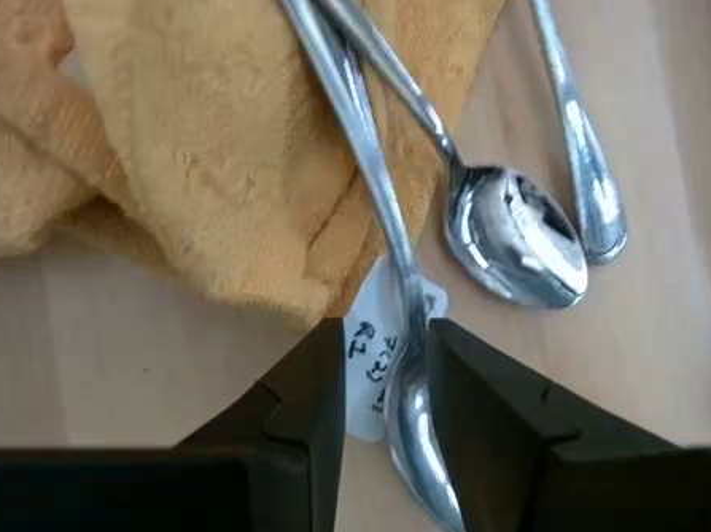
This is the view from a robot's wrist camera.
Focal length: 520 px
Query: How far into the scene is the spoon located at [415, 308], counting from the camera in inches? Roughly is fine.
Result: roughly 6 in
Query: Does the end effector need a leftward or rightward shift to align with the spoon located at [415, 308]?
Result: right
